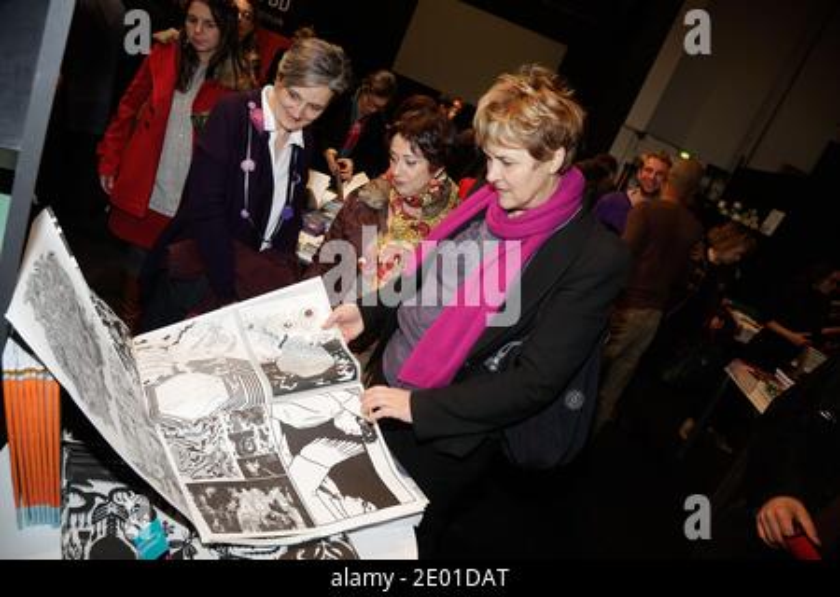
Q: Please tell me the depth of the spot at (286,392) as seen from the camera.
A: 1.42 m.
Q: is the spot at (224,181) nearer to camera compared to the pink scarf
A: Nope.
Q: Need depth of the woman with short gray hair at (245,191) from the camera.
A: 2.00 m.
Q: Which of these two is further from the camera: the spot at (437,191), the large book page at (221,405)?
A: The spot at (437,191).
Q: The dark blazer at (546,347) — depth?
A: 1.45 m.
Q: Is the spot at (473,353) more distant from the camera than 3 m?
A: Nope.
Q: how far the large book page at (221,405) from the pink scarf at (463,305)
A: 0.52 m.
